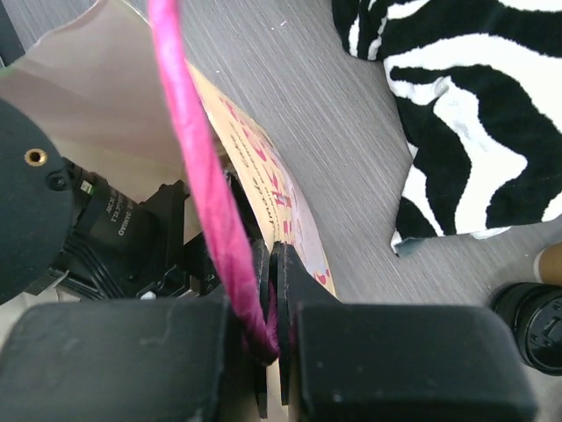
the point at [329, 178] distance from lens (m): 0.43
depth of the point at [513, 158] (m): 0.34
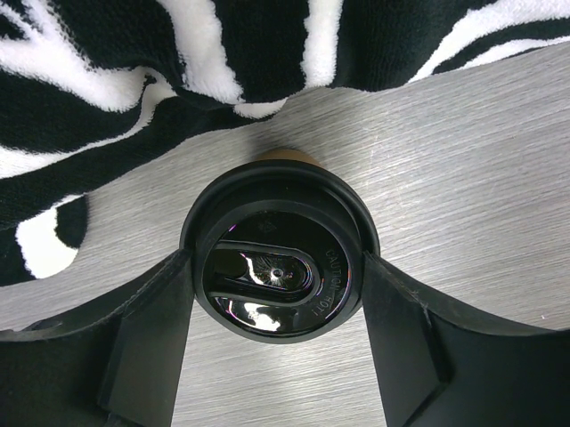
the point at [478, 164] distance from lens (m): 0.22
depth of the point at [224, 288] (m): 0.15
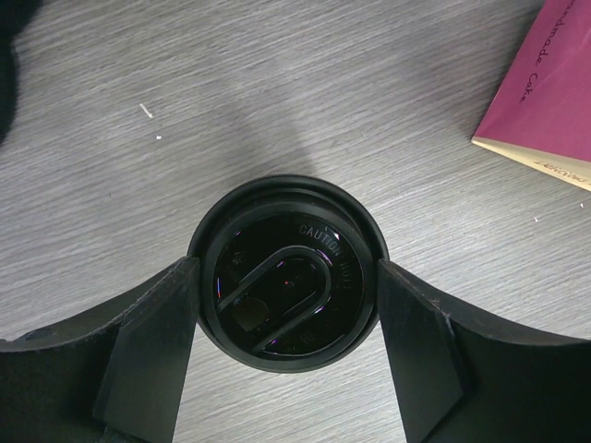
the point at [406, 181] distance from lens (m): 0.25
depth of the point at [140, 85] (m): 0.22
